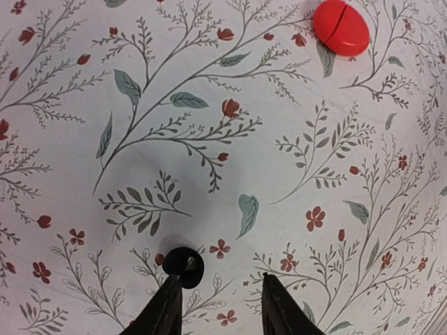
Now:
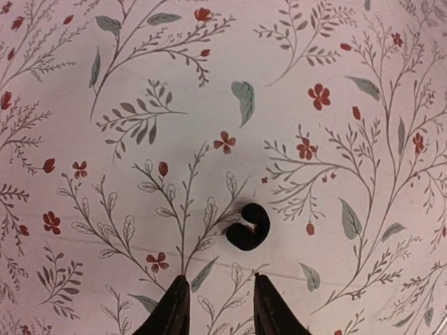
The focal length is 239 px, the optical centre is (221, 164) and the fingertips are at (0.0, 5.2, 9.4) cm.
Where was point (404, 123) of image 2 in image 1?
[379, 243]
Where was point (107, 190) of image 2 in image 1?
[102, 263]
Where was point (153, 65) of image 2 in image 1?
[167, 156]
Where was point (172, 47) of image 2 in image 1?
[191, 140]
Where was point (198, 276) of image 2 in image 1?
out of view
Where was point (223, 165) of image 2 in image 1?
[214, 267]
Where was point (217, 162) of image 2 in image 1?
[209, 264]
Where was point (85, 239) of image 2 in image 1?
[74, 295]
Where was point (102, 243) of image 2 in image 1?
[90, 302]
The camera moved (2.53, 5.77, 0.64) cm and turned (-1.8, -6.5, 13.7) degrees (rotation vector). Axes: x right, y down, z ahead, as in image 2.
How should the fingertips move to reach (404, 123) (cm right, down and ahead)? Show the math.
In image 1: (379, 243)
Lens distortion: too large to triangulate
Depth by eye: about 14.2 cm
Right of the camera: about 13.8 cm
Down from the camera: about -3.1 cm
Offset = (right, down, depth) - fingertips = (13.8, -3.1, 14.2) - (0.0, 5.2, 9.4) = (13.8, -8.3, 4.8) cm
Between the fingers? no
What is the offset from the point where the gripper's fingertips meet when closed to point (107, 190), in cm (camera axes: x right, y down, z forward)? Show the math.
In image 1: (102, 263)
Lens distortion: too large to triangulate
Depth by eye: about 13.3 cm
Right of the camera: about -6.9 cm
Down from the camera: about 1.6 cm
Offset = (right, down, depth) - fingertips = (-6.9, 1.6, 13.3) - (0.0, 5.2, 9.4) = (-6.9, -3.6, 3.9) cm
Between the fingers? no
